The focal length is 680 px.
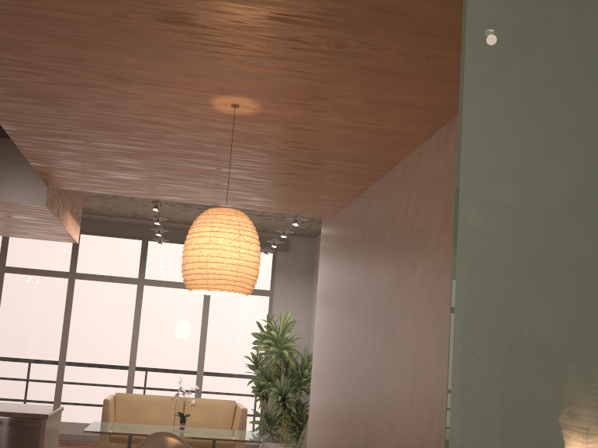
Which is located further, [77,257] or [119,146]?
[77,257]

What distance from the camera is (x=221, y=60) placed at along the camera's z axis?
3205 mm

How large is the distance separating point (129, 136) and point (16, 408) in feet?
8.08

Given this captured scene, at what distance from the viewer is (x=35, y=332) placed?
32.6ft

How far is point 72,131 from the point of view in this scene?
174 inches

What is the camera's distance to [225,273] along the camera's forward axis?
134 inches

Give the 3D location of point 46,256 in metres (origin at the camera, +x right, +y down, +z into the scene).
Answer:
(-3.79, 0.48, 10.16)

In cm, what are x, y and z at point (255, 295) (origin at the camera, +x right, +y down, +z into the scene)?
(-68, 112, 1063)

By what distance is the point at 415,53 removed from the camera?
3015 millimetres

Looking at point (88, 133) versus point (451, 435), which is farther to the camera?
point (88, 133)

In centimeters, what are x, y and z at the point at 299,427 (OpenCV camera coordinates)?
(1, 269, 892)

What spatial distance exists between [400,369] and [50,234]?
4.89m

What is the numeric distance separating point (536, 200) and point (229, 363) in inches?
383

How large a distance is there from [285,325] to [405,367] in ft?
16.7

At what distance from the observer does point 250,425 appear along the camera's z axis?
10.3m

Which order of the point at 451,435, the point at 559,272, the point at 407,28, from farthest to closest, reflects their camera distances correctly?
the point at 407,28 → the point at 559,272 → the point at 451,435

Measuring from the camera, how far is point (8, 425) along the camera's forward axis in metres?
4.96

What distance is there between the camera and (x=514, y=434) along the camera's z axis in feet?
2.99

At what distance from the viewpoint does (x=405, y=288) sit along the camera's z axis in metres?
4.18

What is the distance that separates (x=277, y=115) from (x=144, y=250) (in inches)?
276

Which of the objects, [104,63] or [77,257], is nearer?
[104,63]

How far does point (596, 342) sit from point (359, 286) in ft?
14.1

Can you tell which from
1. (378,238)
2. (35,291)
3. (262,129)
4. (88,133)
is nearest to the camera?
(262,129)
